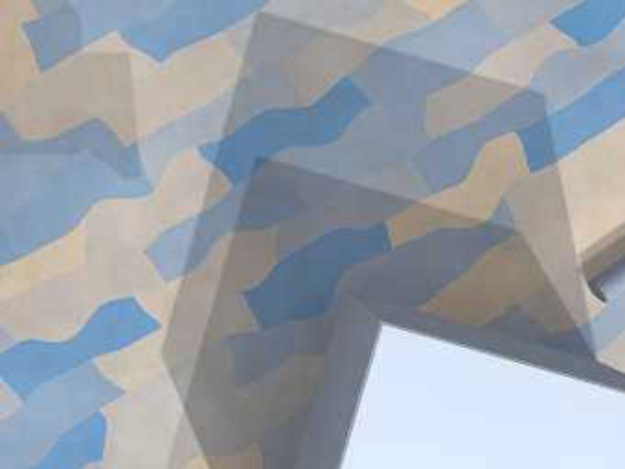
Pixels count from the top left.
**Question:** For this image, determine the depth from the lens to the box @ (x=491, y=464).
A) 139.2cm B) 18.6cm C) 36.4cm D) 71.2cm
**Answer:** B) 18.6cm

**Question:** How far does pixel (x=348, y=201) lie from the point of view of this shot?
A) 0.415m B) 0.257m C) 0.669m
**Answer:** B) 0.257m

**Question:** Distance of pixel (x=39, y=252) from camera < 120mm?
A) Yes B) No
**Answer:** B) No

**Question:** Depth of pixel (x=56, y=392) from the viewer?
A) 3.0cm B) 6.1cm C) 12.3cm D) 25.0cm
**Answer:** D) 25.0cm

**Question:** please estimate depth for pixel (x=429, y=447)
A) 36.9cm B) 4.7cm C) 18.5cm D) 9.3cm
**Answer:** C) 18.5cm

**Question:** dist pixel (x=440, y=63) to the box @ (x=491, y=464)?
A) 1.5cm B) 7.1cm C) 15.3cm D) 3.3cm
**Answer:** C) 15.3cm

